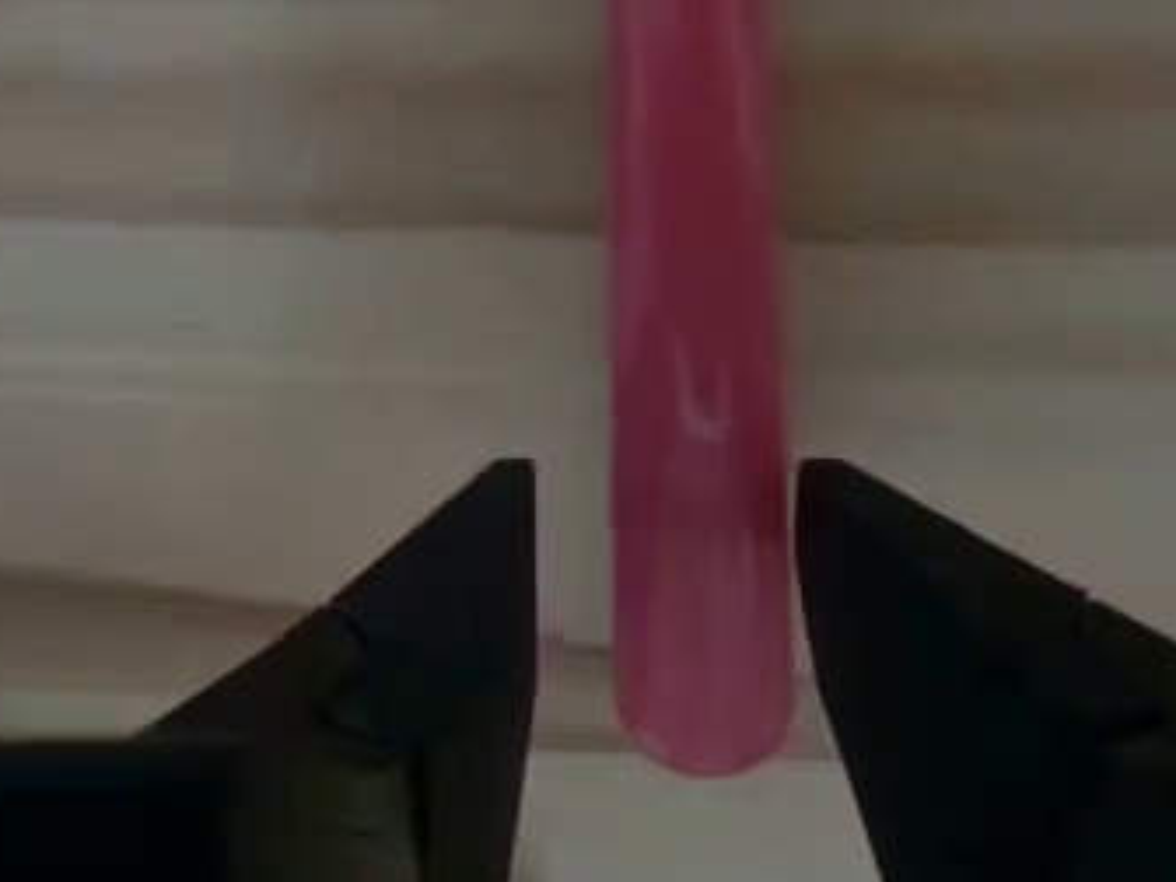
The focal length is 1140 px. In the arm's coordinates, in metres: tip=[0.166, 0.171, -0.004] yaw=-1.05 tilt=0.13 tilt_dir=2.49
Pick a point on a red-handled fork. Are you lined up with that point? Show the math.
Red-handled fork: at (694, 320)
Where the gripper would land: (676, 526)
Gap right in the picture ≈ 0.001 m
Gap up in the picture ≈ 0.022 m
Picture right, in the arm's axes = (cos(yaw), sin(yaw)) = (cos(-1.05), sin(-1.05)) = (0.498, -0.867)
Picture up, in the arm's axes = (-sin(yaw), cos(yaw)) = (0.867, 0.498)
Move = gap right · picture right + gap up · picture up = 0.001 · (0.498, -0.867) + 0.022 · (0.867, 0.498) = (0.020, 0.010) m
New position = tip + move = (0.166, 0.171) + (0.020, 0.010) = (0.186, 0.181) m
Length of the move = √(0.020² + 0.010²) = 0.022 m
Lined up (within 0.02 m)? 0.022 ≥ 0.02, so no
